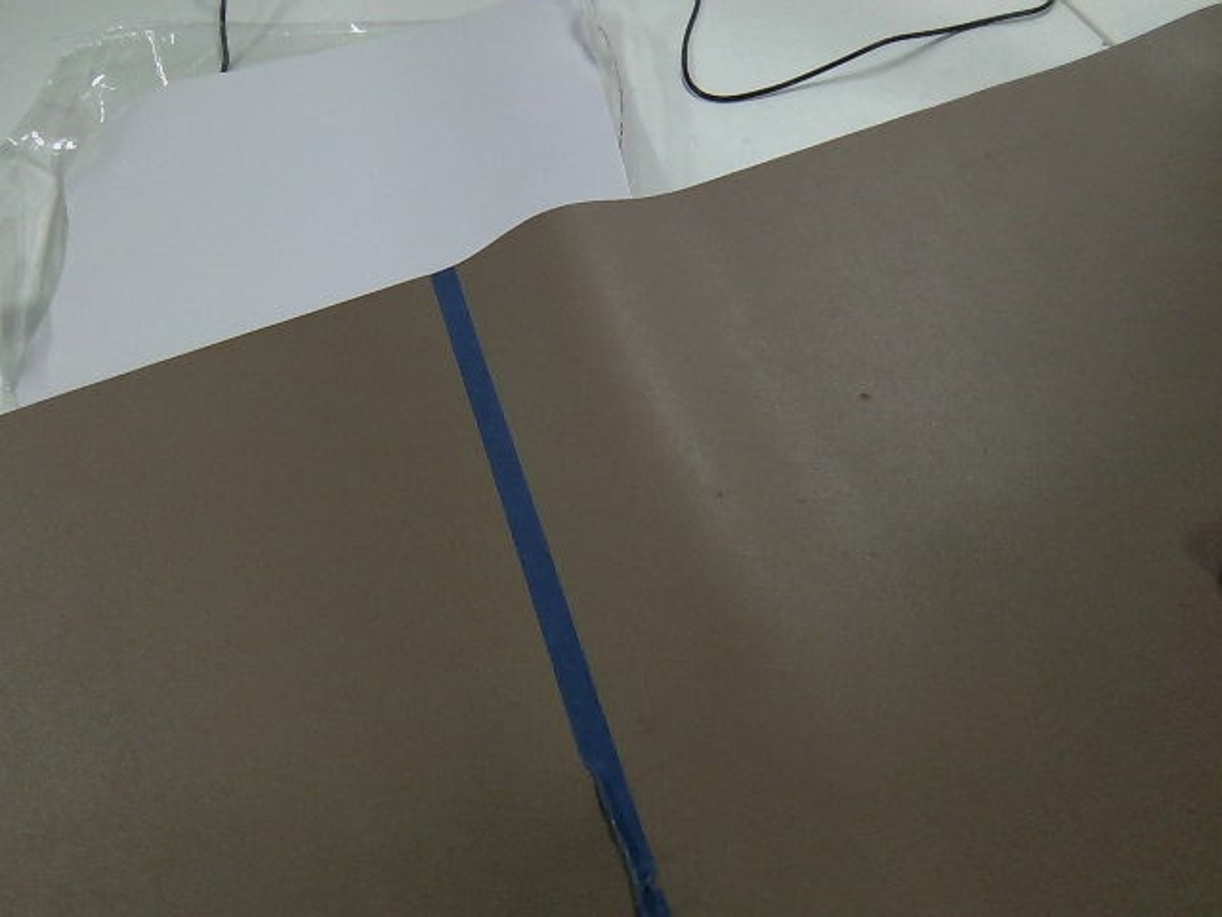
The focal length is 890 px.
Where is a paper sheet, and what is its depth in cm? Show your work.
Pixel: (273, 191)
Edges: (68, 255), (598, 82)
Apparent span = sqrt((598 - 68)**2 + (255 - 82)**2) = 558 px
Actual span ~ 32.7 cm
Distance from the camera = focal length * actual span / apparent span = 890 * 32.7 / 558 = 52.2 cm
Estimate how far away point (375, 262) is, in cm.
48.4
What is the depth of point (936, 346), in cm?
30.4
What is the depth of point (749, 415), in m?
0.299
